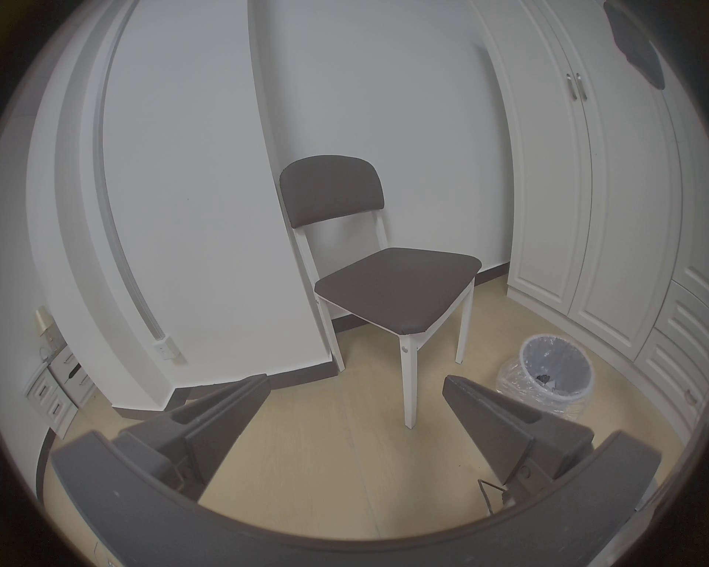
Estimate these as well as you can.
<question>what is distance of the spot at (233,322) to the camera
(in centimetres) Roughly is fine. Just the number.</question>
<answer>59</answer>
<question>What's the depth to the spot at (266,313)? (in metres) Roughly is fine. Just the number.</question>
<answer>0.60</answer>
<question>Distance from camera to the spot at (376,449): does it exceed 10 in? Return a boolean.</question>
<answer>True</answer>
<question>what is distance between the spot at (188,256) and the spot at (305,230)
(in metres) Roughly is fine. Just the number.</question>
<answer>0.46</answer>
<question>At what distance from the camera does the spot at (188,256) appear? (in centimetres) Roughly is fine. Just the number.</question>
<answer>47</answer>
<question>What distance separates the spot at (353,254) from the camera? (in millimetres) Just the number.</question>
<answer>878</answer>
